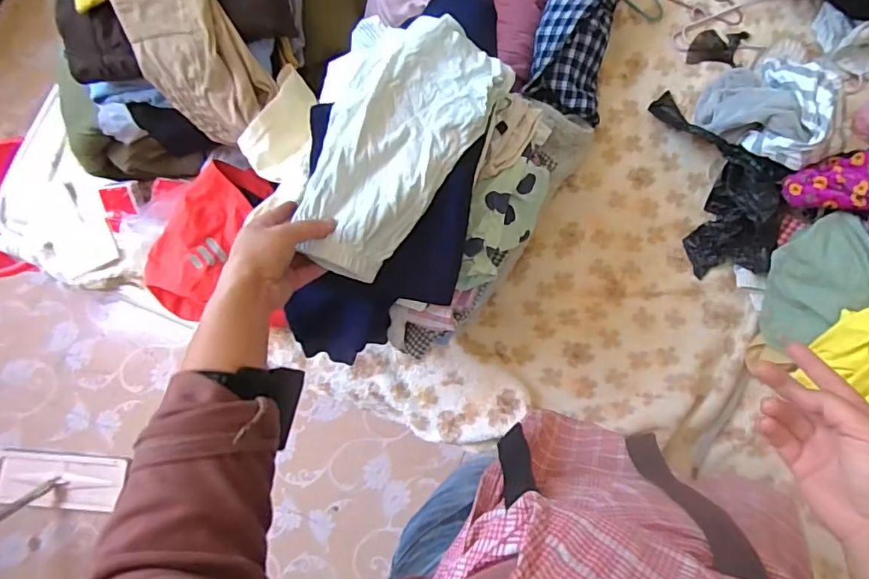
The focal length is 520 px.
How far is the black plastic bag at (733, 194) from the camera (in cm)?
77.7
